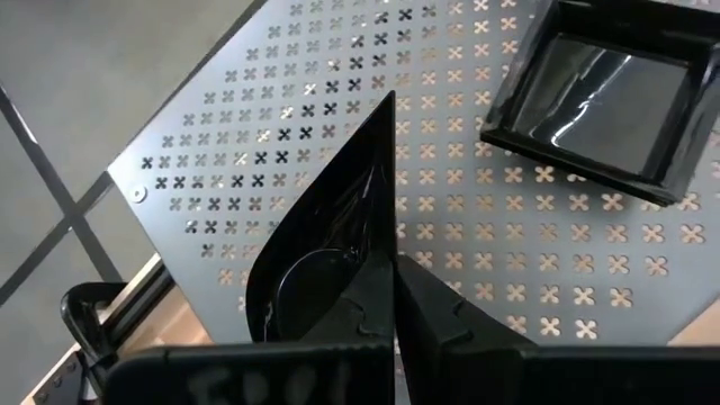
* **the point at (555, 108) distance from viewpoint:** 13.8 cm.
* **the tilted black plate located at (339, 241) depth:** 12.3 cm.
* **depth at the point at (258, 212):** 18.1 cm.
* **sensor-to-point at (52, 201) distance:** 155.2 cm.
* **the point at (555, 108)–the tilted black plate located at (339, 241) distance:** 9.6 cm.
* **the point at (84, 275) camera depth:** 142.7 cm.
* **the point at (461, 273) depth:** 14.9 cm.
